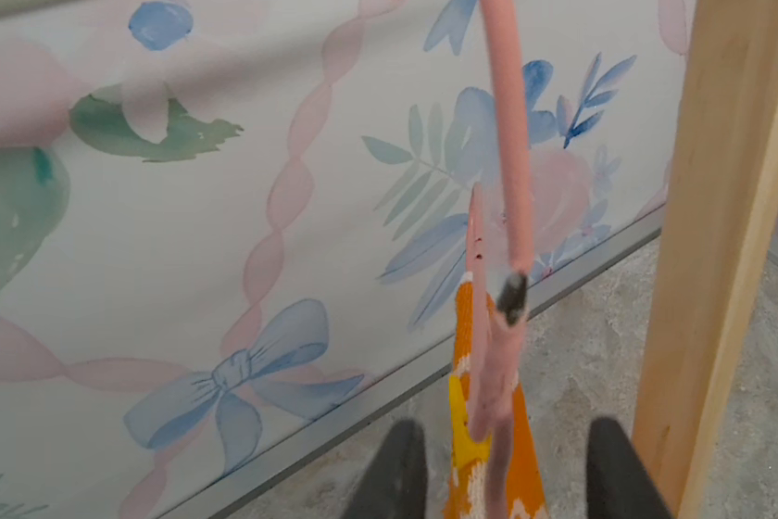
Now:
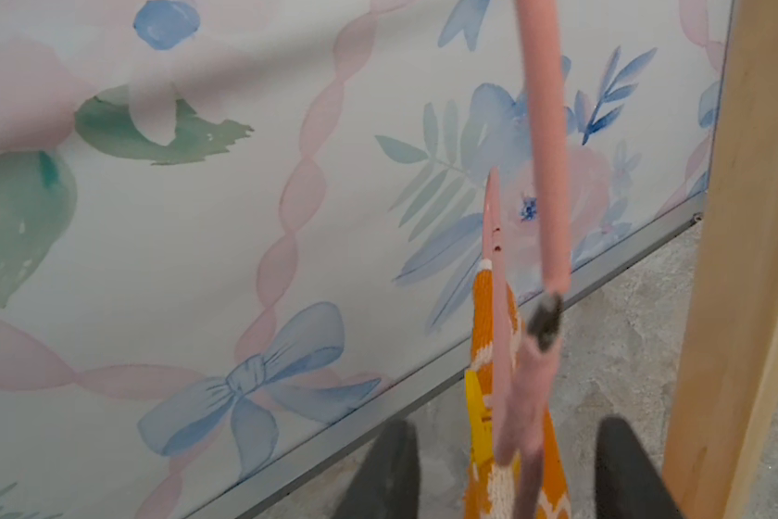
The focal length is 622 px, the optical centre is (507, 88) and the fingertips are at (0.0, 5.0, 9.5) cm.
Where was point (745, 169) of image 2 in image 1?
[698, 171]
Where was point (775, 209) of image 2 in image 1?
[722, 202]
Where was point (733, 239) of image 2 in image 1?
[687, 230]
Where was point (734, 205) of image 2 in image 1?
[688, 198]
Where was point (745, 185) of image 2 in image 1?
[698, 187]
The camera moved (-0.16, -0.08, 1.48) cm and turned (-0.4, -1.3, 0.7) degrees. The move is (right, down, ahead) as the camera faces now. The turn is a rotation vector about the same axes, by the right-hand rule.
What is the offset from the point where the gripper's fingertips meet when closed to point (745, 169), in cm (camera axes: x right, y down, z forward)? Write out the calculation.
Match in image 1: (698, 171)
Lens distortion: small
Without the rotation = (698, 171) rotated by (0.4, 1.3, -0.7) degrees = (714, 165)
Parallax in x = 714 - 745 = -31 px
Pixels from centre = 714 - 507 = 207 px
Depth = (focal length · move right - pixels from centre · move ahead) / parallax = (622 · (-0.16) - 207 · 1.48) / (-31) = (-99.52 - 306.36) / (-31) = -405.88 / (-31) = 13.1 cm
Right of the camera = (x - centre x) · depth / focal length = (745 - 507) · 13.1 / 622 = 5.0 cm
Down from the camera = (y - centre y) · depth / focal length = (169 - 88) · 13.1 / 622 = 1.7 cm
From the fingertips = (right, down, depth) - fingertips = (5.0, 1.7, 13.1) - (0.0, 5.0, 9.5) = (5.0, -3.3, 3.6) cm
Between the fingers? no
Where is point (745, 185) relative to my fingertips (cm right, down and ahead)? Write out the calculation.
Match in image 1: (698, 187)
Lens distortion: small
Without the rotation = (698, 187) rotated by (0.4, 1.3, -0.7) degrees = (715, 181)
Parallax in x = 715 - 745 = -30 px
Pixels from centre = 715 - 507 = 208 px
Depth = (focal length · move right - pixels from centre · move ahead) / parallax = (622 · (-0.16) - 208 · 1.48) / (-30) = (-99.52 - 307.84) / (-30) = -407.36 / (-30) = 13.6 cm
Right of the camera = (x - centre x) · depth / focal length = (745 - 507) · 13.6 / 622 = 5.2 cm
Down from the camera = (y - centre y) · depth / focal length = (185 - 88) · 13.6 / 622 = 2.1 cm
From the fingertips = (right, down, depth) - fingertips = (5.2, 2.1, 13.6) - (0.0, 5.0, 9.5) = (5.2, -2.9, 4.1) cm
Between the fingers? no
